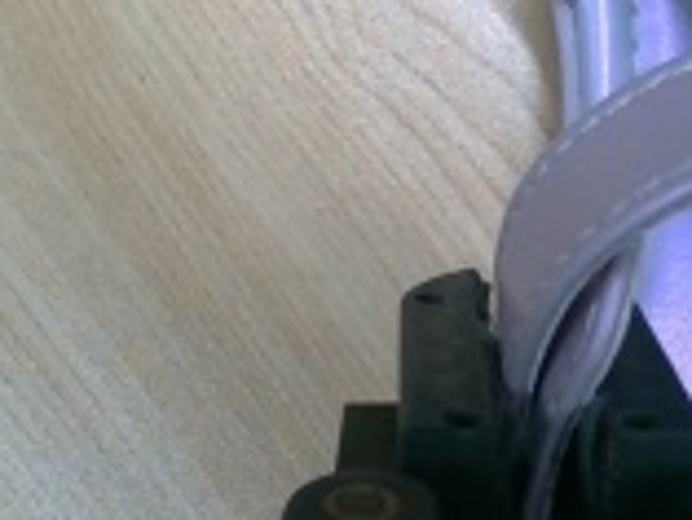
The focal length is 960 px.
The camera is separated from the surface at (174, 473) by 13.8 centimetres.
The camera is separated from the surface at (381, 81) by 13.5 centimetres.
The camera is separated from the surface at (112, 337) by 13.9 centimetres.
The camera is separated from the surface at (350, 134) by 13.5 centimetres.
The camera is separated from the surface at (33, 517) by 14.1 centimetres.
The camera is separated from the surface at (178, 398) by 13.8 centimetres.
